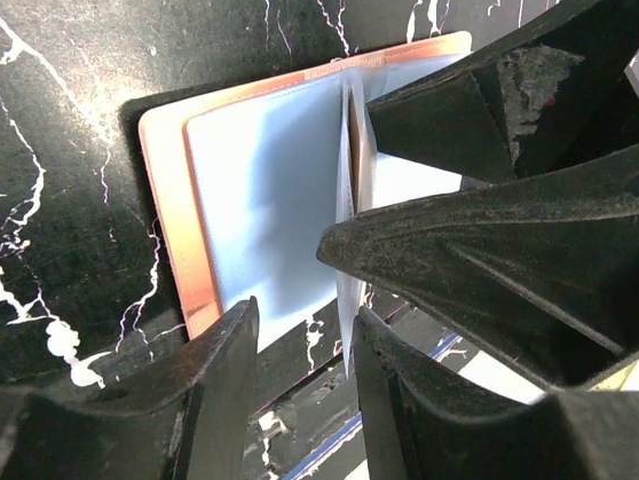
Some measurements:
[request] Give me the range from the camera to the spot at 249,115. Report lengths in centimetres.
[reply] 14.0 cm, roughly.
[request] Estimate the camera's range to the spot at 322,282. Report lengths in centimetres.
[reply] Maybe 20.2 cm.
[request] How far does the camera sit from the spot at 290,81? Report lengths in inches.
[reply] Depth: 5.8 in.
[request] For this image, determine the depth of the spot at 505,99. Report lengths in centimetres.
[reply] 15.5 cm from the camera.
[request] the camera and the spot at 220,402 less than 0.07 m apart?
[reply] No
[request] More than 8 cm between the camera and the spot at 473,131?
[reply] Yes
